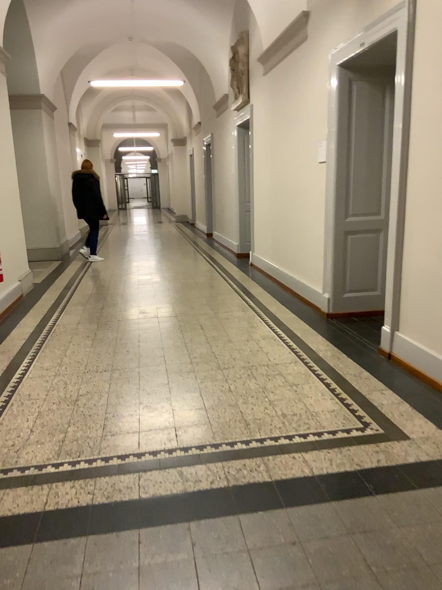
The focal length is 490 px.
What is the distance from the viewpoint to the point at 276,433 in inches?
104

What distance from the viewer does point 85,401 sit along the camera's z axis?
3.10m

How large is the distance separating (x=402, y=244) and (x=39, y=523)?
2.87 metres

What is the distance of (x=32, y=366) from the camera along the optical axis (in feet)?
12.2

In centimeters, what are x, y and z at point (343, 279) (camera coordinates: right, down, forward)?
(121, -9, 478)

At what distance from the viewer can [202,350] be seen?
399 cm

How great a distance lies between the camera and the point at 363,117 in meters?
4.50

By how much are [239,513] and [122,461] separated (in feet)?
2.32

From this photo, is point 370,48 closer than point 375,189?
Yes

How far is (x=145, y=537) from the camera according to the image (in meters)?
1.88

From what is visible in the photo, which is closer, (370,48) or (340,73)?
(370,48)

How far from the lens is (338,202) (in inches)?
181

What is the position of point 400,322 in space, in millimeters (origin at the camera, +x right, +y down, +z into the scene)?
(1343, 254, 3621)

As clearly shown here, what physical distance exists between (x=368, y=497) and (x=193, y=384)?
150cm

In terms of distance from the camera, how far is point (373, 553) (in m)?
1.77

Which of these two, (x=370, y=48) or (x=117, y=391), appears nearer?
(x=117, y=391)

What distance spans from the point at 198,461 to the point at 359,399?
1172 mm

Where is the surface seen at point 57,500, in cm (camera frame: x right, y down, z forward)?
(-71, 92, 212)

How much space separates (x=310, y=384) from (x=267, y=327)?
1354mm

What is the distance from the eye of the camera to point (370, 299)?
4.87m

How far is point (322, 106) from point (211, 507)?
378 cm

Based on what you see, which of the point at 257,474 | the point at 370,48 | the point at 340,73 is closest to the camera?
the point at 257,474

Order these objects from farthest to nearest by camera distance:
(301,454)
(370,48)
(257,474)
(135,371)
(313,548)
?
(370,48) → (135,371) → (301,454) → (257,474) → (313,548)
